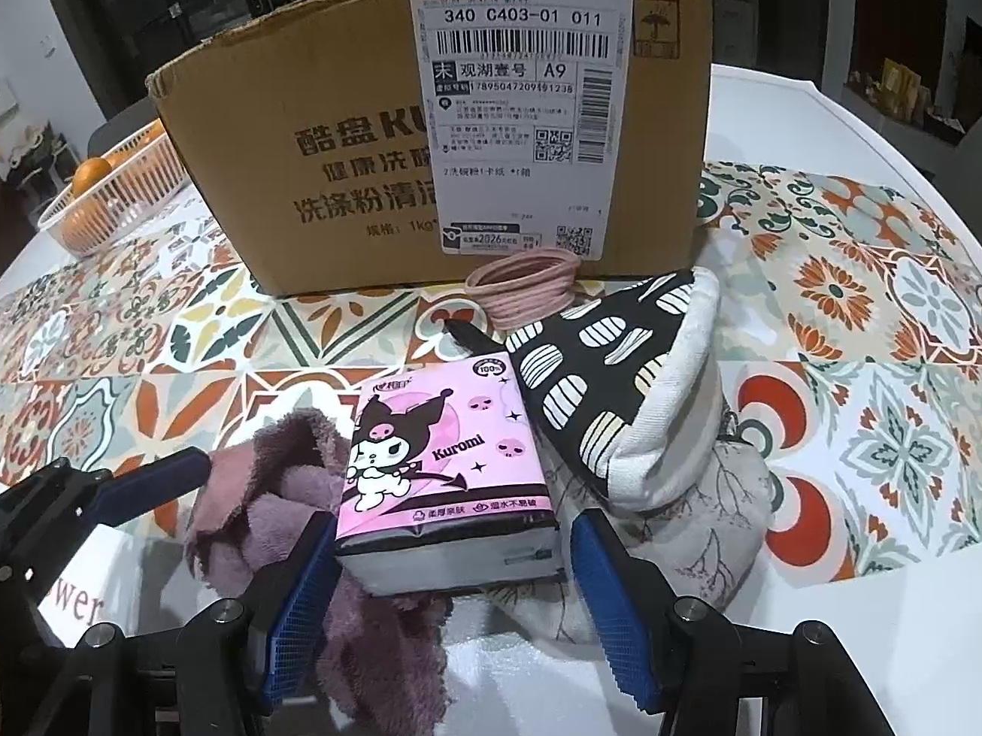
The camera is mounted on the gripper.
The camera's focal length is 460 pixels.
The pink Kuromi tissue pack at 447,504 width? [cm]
5.0 cm
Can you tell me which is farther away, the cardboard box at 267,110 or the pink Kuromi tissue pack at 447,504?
The cardboard box
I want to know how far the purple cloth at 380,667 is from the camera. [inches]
4.9 in
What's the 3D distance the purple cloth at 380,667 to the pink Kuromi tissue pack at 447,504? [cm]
6.6 cm
